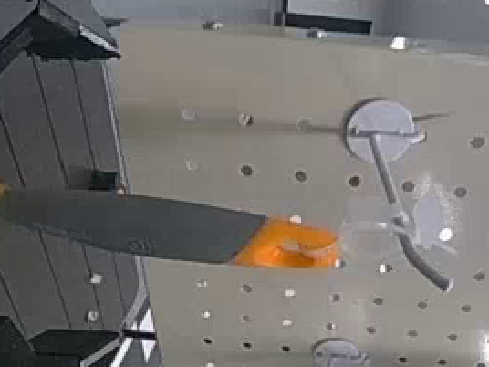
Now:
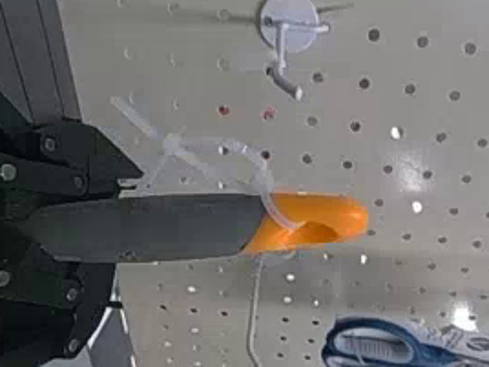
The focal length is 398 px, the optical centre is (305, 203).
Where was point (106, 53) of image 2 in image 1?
[168, 166]
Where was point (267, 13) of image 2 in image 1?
[355, 124]
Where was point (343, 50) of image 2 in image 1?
[440, 158]
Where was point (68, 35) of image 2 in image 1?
[126, 149]
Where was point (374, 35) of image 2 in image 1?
[478, 143]
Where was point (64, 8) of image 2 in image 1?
[124, 123]
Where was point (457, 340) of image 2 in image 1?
out of view
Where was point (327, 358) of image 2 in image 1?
out of view
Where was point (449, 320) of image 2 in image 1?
out of view
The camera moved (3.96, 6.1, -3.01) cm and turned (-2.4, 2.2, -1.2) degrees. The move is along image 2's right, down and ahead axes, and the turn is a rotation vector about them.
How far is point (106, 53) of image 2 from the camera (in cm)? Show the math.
In image 1: (168, 166)
Lens distortion: small
Without the rotation = (168, 166) rotated by (2.4, -2.2, 1.2) degrees = (151, 145)
Parallax in y = 145 − 53 = 92 px
Pixels from centre = 145 − 203 = -58 px
Depth = (focal length × move down − pixels from centre × move ahead) / parallax = (398 × 6.1 − (-58) × (-3.01)) / 92 = (2427.8 − 174.58) / 92 = 2253.22 / 92 = 24.5 cm
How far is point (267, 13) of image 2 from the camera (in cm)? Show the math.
In image 1: (355, 124)
Lens distortion: small
Without the rotation = (355, 124) rotated by (2.4, -2.2, 1.2) degrees = (342, 108)
Parallax in y = 108 − 13 = 95 px
Pixels from centre = 108 − 203 = -95 px
Depth = (focal length × move down − pixels from centre × move ahead) / parallax = (398 × 6.1 − (-95) × (-3.01)) / 95 = (2427.8 − 285.95) / 95 = 2141.85 / 95 = 22.5 cm
